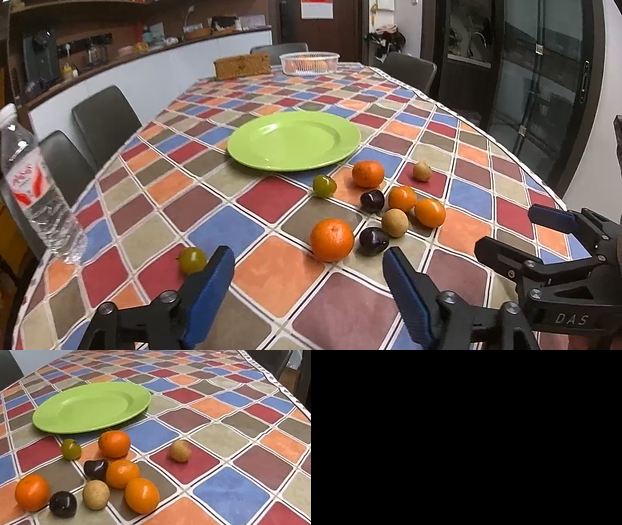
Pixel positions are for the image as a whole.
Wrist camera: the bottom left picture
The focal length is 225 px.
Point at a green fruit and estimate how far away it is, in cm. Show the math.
Location: (70, 449)
Edge pixels: (69, 438), (73, 460)
Size in pixels = sqrt((73 - 69)^2 + (460 - 438)^2) = 22 px
Actual size ≈ 2.9 cm
Distance from the camera = focal length * actual size / size in pixels = 225 * 2.9 / 22 = 29.7 cm
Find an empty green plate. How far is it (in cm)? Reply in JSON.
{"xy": [91, 407], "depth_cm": 41.0}
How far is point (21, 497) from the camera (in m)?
0.209
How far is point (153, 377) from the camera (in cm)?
54.2
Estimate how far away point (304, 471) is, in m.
0.247
